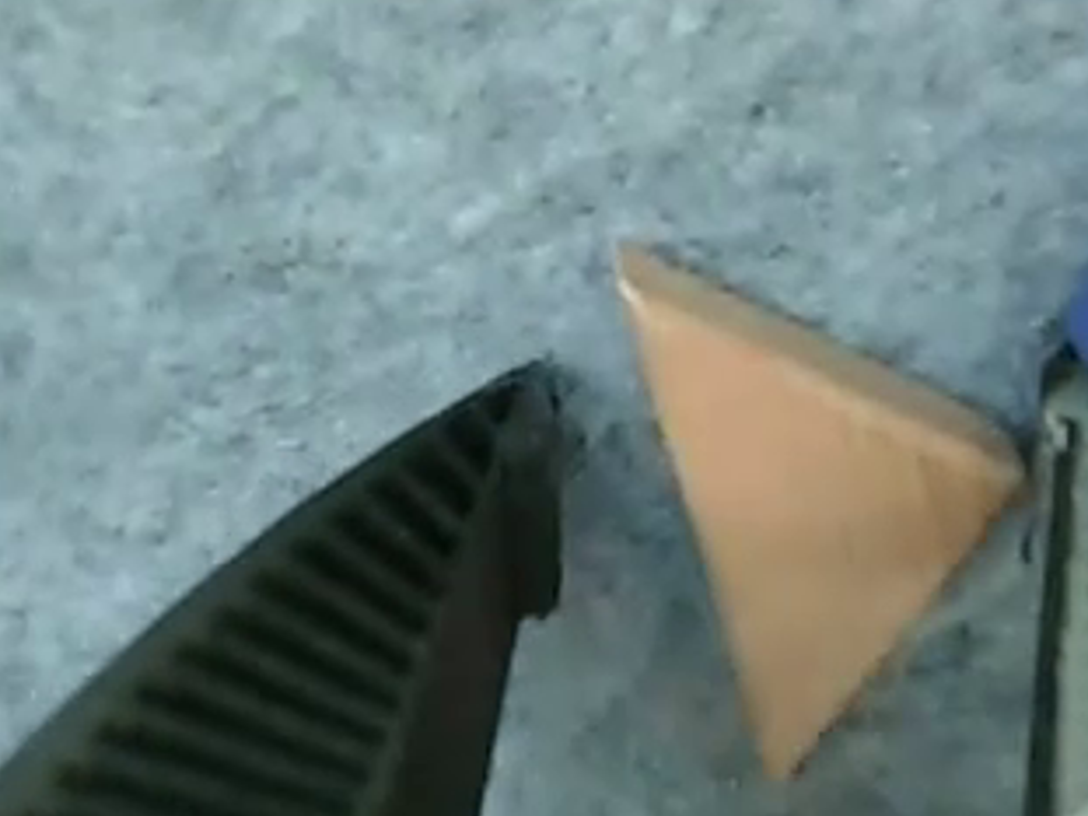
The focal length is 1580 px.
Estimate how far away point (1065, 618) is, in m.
0.094
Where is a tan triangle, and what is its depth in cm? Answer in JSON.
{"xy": [841, 485], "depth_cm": 11.6}
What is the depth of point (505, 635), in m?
0.114
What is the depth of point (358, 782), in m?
0.087
